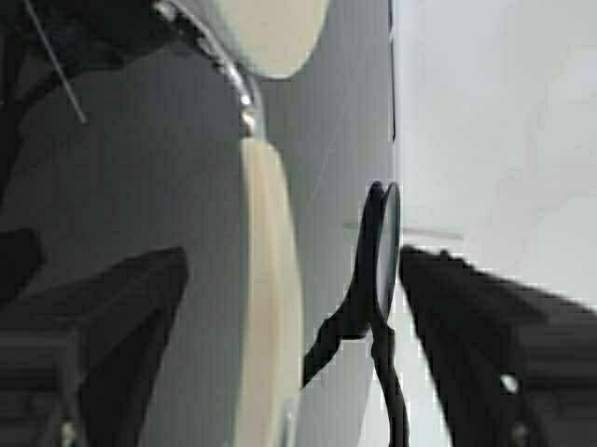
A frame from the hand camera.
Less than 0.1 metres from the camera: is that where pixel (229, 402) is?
No
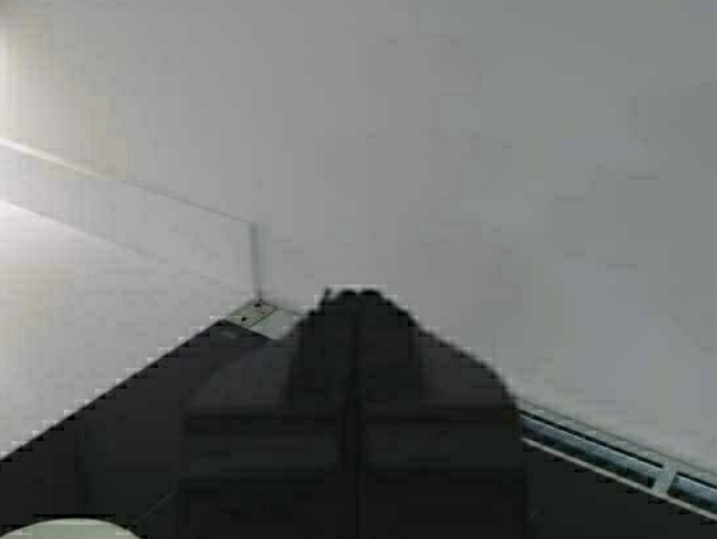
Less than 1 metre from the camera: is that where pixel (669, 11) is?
Yes
